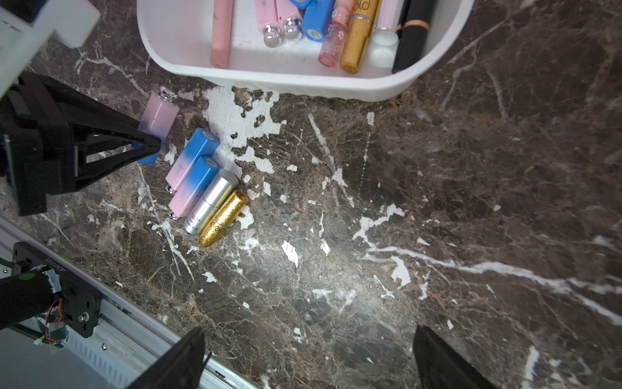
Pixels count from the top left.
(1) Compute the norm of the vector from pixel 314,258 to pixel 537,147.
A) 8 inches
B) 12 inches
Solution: A)
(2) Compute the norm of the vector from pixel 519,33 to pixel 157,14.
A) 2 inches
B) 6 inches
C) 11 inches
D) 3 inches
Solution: C)
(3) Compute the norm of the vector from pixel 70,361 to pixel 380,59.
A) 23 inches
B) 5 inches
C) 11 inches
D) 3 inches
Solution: A)
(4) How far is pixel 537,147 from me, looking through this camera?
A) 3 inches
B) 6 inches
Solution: B)
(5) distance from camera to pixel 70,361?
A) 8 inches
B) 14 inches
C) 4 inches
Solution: B)
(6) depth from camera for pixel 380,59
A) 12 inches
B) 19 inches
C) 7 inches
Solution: C)
